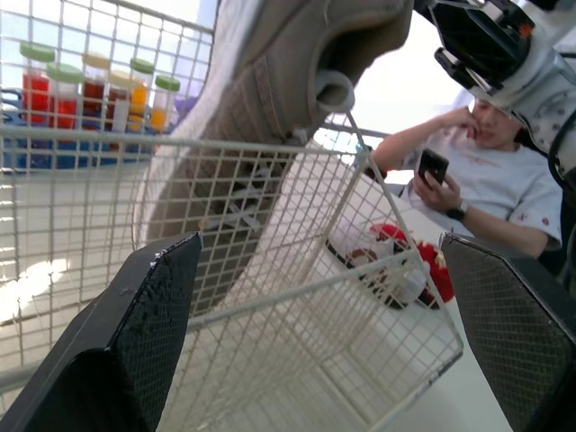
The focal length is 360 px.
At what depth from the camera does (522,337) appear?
0.219 ft

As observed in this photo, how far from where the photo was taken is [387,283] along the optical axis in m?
0.29

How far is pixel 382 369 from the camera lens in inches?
14.17

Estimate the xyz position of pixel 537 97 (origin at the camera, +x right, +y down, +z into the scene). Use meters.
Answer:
(0.209, -0.099, 0.296)

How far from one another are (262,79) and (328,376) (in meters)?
0.27

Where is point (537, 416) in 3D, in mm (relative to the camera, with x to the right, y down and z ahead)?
(45, 36, 63)

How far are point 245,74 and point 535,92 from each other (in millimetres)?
255

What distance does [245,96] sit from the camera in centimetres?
18.8

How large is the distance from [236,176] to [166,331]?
141 mm

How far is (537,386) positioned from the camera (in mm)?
63

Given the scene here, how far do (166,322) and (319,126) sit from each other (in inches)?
5.99

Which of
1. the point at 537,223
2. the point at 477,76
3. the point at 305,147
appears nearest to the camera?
the point at 305,147

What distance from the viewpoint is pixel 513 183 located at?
1018 millimetres

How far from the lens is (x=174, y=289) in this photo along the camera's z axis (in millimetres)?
79

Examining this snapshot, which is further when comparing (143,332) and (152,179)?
(152,179)

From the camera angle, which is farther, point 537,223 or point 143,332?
point 537,223

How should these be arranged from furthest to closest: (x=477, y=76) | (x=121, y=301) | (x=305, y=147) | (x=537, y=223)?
(x=537, y=223) → (x=477, y=76) → (x=305, y=147) → (x=121, y=301)

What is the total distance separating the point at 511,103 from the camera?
307mm

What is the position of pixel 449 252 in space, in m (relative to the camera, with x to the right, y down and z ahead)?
(0.046, 0.010, 0.101)

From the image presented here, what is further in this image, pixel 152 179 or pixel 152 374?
pixel 152 179

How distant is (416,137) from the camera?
1069mm

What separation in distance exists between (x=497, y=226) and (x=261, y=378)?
0.90 m
